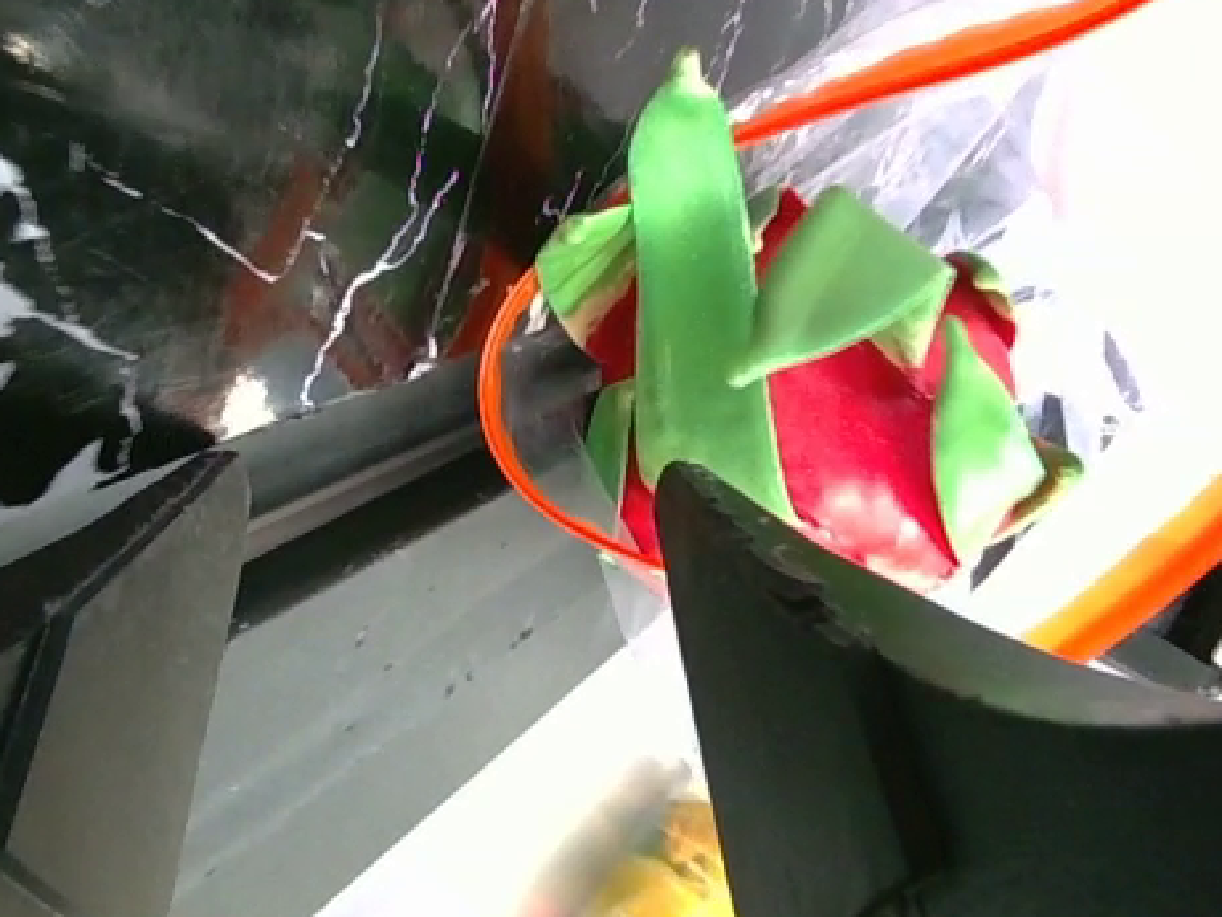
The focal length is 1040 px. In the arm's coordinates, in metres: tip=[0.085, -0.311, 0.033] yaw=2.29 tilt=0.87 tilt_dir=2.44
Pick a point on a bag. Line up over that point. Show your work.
Bag: at (1090, 149)
Spot straight below the gripper: (327, 402)
Error right in the image ≈ 0.145 m
Error up in the image ≈ 0.008 m
Image right, in the arm's axes = (cos(yaw), sin(yaw)) = (cos(2.29), sin(2.29)) = (-0.659, 0.752)
Image up, in the arm's axes = (-sin(yaw), cos(yaw)) = (-0.752, -0.659)
Move = error right * image right + error up * image up = 0.145 * (-0.659, 0.752) + 0.008 * (-0.752, -0.659) = (-0.102, 0.104) m
Goal = tip + move = (0.085, -0.311) + (-0.102, 0.104) = (-0.017, -0.207) m
Length of the move = sqrt((-0.102)^2 + 0.104^2) = 0.146 m
Lined up already (within 0.02 m)? 0.146 >= 0.02, so no
